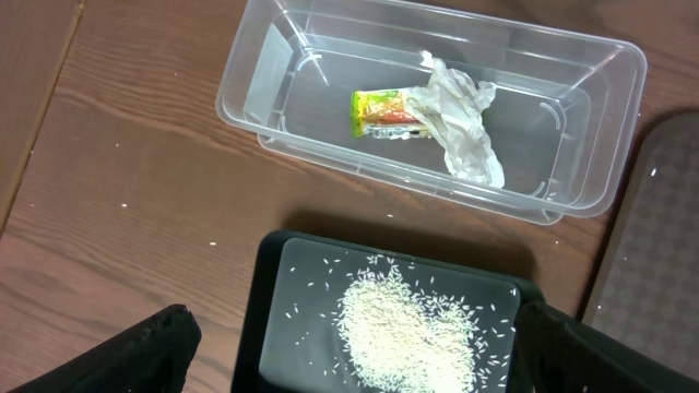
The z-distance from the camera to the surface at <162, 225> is 42.4 centimetres.
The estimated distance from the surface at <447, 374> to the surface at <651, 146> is 29.4 centimetres.
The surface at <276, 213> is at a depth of 39.9 centimetres.
